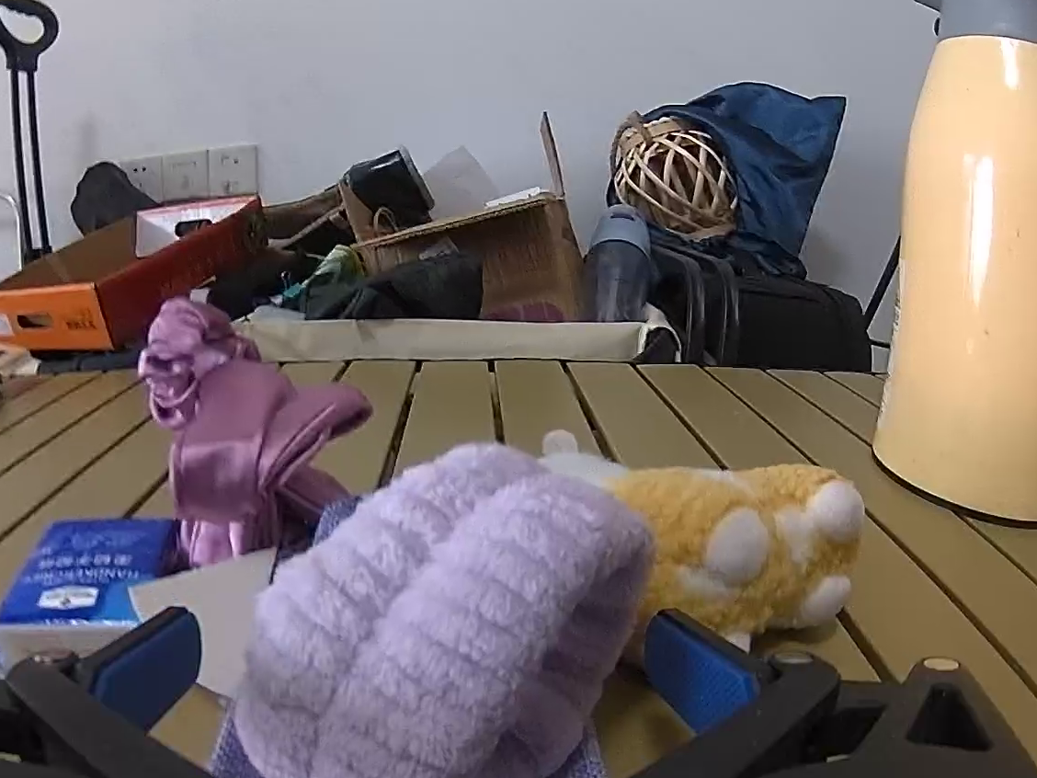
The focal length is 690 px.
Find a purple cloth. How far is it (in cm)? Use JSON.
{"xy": [247, 485], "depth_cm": 17.2}
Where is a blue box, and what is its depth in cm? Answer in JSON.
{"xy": [68, 600], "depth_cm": 18.8}
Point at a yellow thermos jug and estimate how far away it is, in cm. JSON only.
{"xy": [947, 439], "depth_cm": 27.7}
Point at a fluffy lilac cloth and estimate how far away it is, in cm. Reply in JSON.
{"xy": [441, 646], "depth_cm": 11.1}
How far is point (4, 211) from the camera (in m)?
1.072
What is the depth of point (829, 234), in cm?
101.8
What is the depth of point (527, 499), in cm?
12.7
